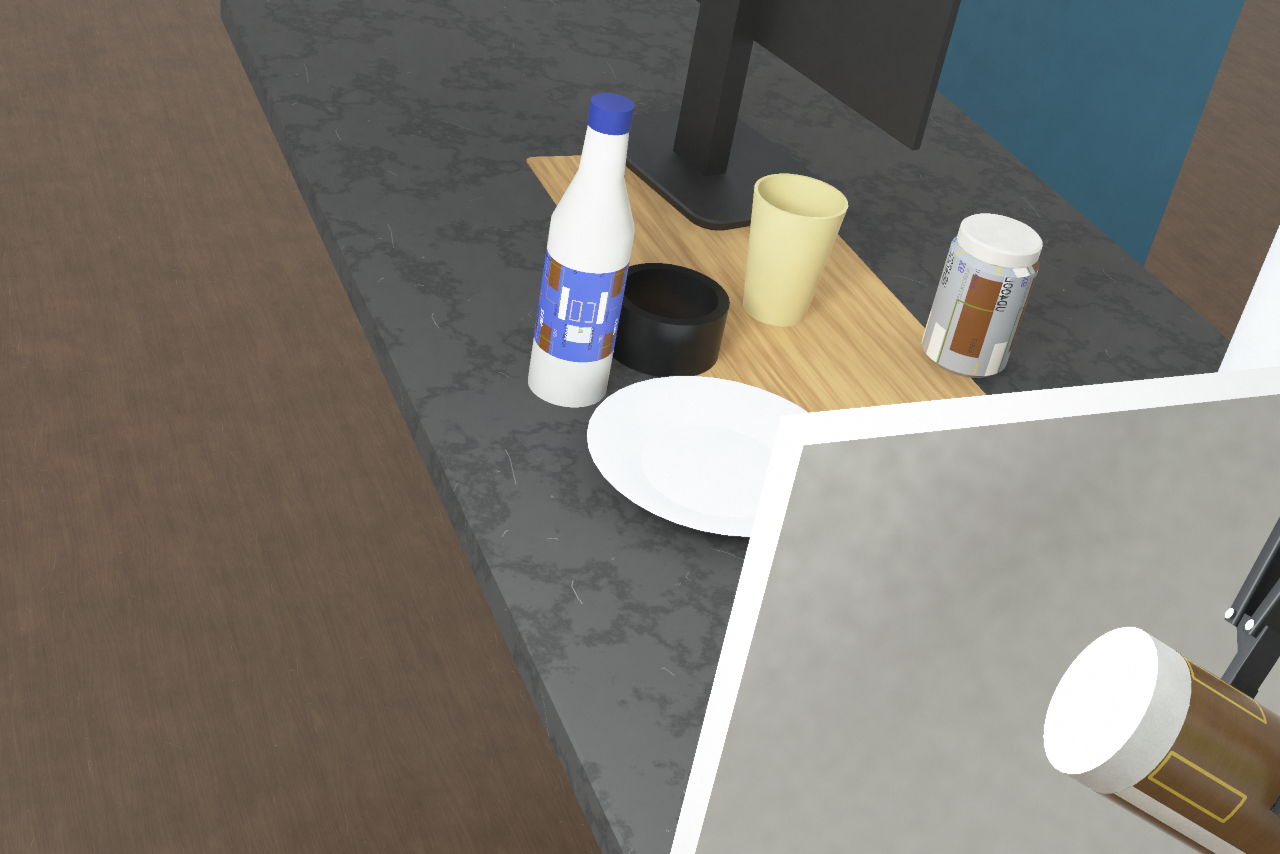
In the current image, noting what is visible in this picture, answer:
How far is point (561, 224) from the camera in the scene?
1.15m

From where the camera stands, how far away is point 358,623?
2.13 meters

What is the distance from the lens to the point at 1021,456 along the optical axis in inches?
27.16

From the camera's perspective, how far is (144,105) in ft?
10.63

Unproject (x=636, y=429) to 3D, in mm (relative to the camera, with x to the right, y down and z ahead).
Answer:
(-3, 2, 1195)

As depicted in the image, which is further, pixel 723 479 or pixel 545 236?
pixel 545 236

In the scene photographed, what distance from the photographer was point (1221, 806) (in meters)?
0.56

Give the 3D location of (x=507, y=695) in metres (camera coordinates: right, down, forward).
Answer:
(-0.166, 0.337, 2.068)

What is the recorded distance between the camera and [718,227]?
1486 millimetres

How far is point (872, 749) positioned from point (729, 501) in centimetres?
39.0

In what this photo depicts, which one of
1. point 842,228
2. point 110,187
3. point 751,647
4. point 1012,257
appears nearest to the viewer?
point 751,647

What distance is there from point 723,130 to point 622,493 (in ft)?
1.77

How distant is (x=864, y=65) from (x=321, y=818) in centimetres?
104.3

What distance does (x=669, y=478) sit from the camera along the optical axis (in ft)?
3.81

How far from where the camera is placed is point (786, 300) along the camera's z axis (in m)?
1.35

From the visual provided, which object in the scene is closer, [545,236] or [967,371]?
[967,371]

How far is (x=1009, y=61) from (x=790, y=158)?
89.6cm
